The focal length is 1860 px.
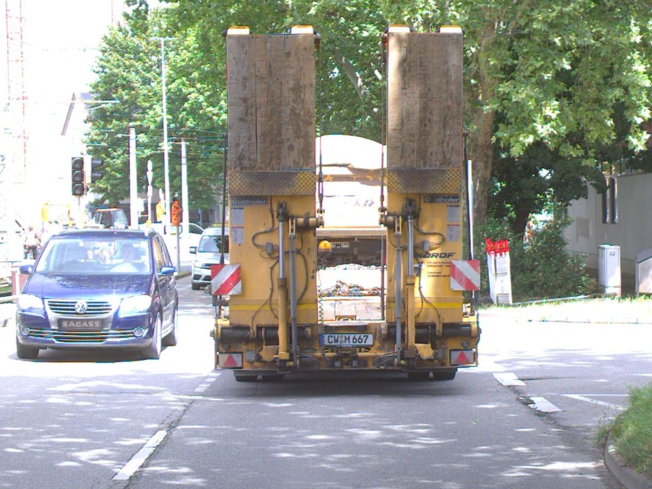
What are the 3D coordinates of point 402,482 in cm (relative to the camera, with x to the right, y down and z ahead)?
(48, 149, 1172)

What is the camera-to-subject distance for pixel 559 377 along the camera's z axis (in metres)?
20.1

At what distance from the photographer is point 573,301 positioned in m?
35.0

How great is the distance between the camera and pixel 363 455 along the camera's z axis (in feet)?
43.4

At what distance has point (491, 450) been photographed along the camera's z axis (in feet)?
44.3

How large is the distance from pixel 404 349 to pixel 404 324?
0.90ft

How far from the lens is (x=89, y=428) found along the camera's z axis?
14943 millimetres

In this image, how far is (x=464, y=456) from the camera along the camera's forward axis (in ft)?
42.9

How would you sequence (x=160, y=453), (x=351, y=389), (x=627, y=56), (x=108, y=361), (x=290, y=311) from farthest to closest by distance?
(x=627, y=56), (x=108, y=361), (x=351, y=389), (x=290, y=311), (x=160, y=453)

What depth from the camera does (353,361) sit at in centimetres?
1747

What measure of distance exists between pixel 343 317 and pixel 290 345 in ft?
2.20

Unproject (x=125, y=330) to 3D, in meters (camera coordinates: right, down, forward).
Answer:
(-2.49, 1.06, 23.13)

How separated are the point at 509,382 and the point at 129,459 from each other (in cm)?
744

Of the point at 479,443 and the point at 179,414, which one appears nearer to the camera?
the point at 479,443

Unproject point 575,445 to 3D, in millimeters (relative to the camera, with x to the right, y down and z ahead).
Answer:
(1839, 1472, 13692)

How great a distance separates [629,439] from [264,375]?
17.7ft

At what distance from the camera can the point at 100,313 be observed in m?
23.1

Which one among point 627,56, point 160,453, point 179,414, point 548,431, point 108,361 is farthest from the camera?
point 627,56

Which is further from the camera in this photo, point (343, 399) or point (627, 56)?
point (627, 56)

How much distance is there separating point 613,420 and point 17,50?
46598mm

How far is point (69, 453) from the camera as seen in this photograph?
13.3 m

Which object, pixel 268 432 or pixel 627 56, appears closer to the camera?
pixel 268 432

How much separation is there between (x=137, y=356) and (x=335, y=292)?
390 centimetres
